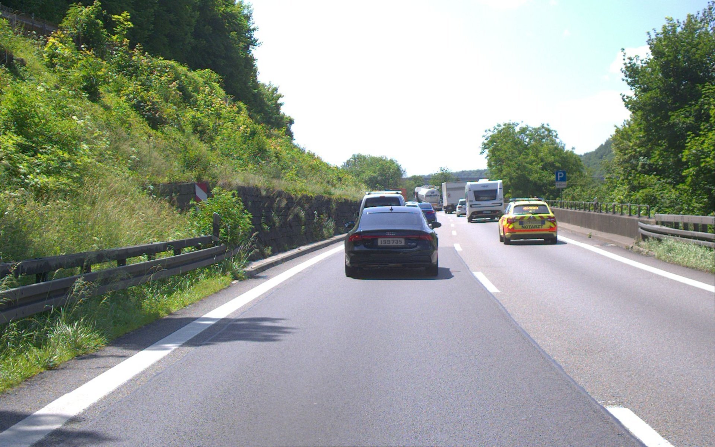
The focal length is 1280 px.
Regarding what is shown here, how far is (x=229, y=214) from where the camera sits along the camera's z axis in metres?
25.1

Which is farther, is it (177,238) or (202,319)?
(177,238)

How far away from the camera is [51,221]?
19690 mm

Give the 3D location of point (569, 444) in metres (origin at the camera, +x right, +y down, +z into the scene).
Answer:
(1.36, 1.42, 8.07)

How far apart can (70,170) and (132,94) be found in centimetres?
1501

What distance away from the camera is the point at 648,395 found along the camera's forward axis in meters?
10.1

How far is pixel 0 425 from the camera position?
8.74 meters

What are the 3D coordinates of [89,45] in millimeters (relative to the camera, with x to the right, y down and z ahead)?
(-8510, -5530, 40856)

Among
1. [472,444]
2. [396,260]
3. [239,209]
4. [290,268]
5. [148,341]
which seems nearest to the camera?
[472,444]

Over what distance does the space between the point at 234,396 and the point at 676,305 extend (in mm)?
10228

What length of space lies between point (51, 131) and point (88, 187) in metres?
1.70

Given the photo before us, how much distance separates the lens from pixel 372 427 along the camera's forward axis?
8561 mm

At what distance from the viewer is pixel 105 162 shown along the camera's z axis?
25.3 meters

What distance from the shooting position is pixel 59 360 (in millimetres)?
11460

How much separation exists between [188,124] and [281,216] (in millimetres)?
3724

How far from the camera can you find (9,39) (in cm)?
3035

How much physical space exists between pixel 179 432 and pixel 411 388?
8.78 ft

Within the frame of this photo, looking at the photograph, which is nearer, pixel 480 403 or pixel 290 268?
pixel 480 403

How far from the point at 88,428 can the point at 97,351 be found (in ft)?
13.5

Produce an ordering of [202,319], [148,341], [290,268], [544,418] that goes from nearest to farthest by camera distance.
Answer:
[544,418] → [148,341] → [202,319] → [290,268]

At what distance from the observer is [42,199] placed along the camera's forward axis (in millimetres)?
20356

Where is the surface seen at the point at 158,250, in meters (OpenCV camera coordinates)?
(-3.04, 0.49, 19.68)

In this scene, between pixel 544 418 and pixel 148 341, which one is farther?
pixel 148 341
